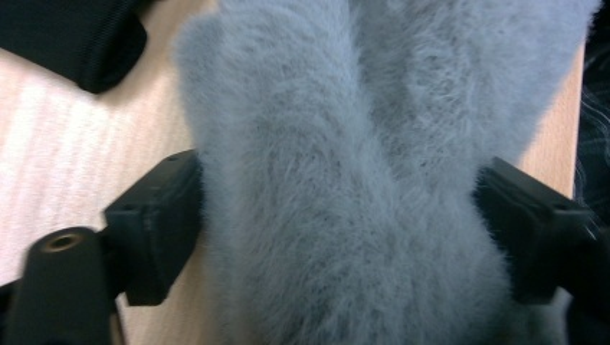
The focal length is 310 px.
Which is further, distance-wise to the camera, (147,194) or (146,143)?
(146,143)

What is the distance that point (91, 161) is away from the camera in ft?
0.32

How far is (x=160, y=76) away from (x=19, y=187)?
0.05 metres

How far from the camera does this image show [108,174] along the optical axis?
9.8 centimetres

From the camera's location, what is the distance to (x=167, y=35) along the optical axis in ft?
0.35

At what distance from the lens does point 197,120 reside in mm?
93

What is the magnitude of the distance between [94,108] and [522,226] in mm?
124

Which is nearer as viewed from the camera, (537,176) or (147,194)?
(147,194)

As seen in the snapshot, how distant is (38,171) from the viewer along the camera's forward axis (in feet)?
0.31

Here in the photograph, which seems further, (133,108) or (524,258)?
(133,108)

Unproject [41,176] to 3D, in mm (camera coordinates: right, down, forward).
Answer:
(-80, 1, 94)

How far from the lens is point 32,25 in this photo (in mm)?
89

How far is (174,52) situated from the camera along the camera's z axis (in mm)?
103

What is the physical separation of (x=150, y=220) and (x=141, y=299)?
19 mm

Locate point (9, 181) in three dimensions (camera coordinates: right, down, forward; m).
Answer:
(-0.087, 0.003, 0.092)

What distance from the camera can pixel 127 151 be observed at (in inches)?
3.93

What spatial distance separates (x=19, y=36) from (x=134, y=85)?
0.100 ft
